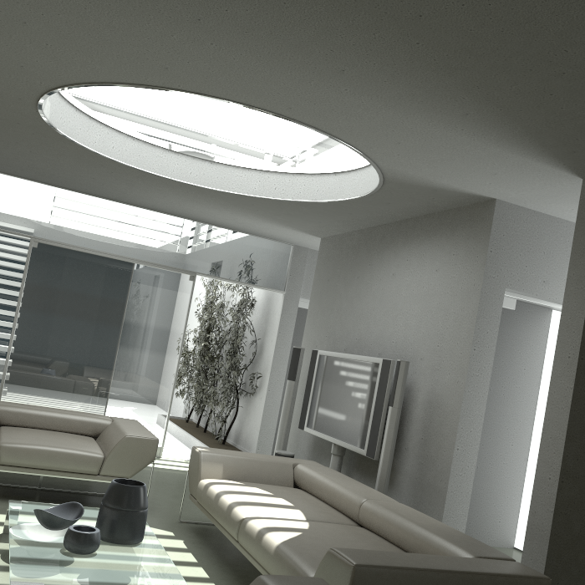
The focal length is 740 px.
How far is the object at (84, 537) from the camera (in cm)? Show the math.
Opposite edges: (63, 539), (100, 539)
True size ~ 18.5 cm
Apparent size = 100 - 63 = 37 px
Distance = focal length * true size / apparent size = 740 * 18.5 / 37 = 370.0 cm
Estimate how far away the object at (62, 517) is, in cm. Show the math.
Opposite edges: (38, 521), (83, 510)
True size ~ 25.6 cm
Apparent size = sqrt((83 - 38)**2 + (521 - 510)**2) = 46 px
Distance = focal length * true size / apparent size = 740 * 25.6 / 46 = 411.8 cm
